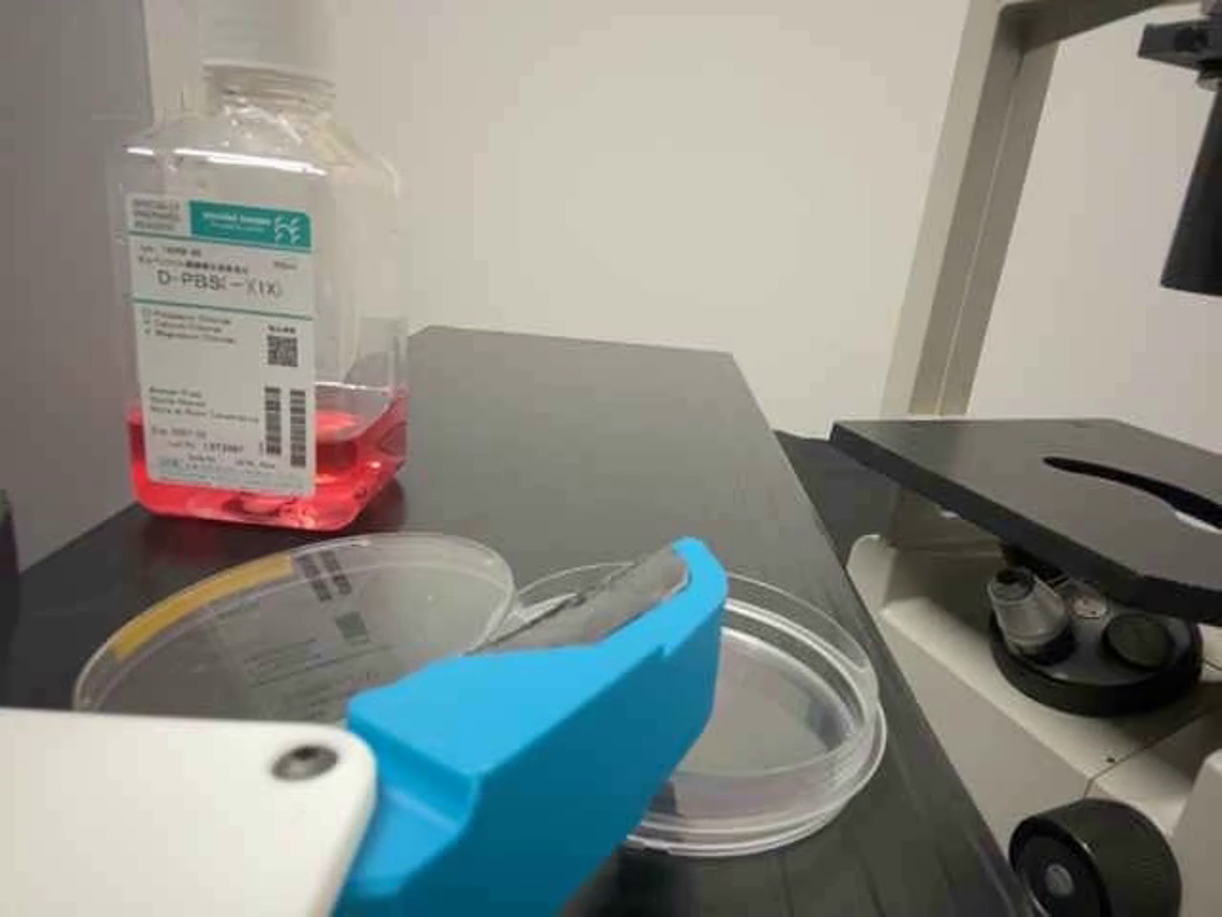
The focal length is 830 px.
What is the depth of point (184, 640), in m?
0.194
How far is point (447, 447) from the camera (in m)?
0.382
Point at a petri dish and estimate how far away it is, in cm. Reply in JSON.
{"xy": [291, 631], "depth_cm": 20.7}
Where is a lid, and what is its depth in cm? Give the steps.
Position in the image: (281, 37)
Edge pixels: (201, 41), (331, 41)
Size in the image = 331 − 201 = 130 px
Actual size ≈ 3.7 cm
Depth = focal length × actual size ÷ size in the image = 830 × 3.7 ÷ 130 = 23.6 cm
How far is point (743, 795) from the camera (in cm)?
15.7
